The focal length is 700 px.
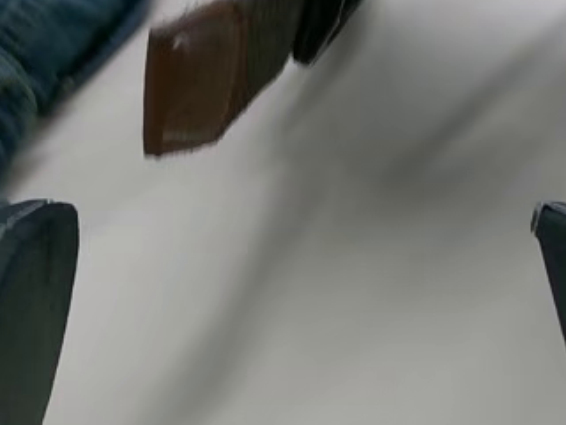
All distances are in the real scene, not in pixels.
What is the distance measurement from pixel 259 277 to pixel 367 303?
0.033 metres

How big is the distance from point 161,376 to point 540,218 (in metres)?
0.113

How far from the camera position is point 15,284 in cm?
7.0

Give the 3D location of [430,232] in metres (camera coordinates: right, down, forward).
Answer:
(0.047, 0.007, 0.226)

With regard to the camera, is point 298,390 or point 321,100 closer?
point 298,390

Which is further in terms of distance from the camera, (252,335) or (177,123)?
(252,335)

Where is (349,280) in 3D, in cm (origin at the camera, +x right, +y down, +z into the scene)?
(1.9, 2.0, 20.9)

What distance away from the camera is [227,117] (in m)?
0.154

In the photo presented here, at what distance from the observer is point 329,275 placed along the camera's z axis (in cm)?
21.0

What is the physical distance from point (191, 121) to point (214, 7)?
22mm

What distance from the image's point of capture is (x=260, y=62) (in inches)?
6.79

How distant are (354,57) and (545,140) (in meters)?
0.082

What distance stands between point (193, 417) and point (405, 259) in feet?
0.273

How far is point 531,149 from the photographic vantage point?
0.854 feet

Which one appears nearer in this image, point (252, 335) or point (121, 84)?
point (252, 335)

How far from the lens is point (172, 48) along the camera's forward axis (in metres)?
0.123

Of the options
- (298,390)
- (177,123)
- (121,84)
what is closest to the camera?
(177,123)

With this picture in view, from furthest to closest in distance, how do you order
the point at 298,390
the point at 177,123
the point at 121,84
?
1. the point at 121,84
2. the point at 298,390
3. the point at 177,123

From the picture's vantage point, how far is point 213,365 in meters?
0.184

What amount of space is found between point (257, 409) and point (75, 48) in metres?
0.156

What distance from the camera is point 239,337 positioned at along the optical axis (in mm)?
191

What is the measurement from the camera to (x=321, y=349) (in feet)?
0.629

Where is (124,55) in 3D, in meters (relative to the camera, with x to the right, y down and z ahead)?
(-0.065, -0.063, 0.280)
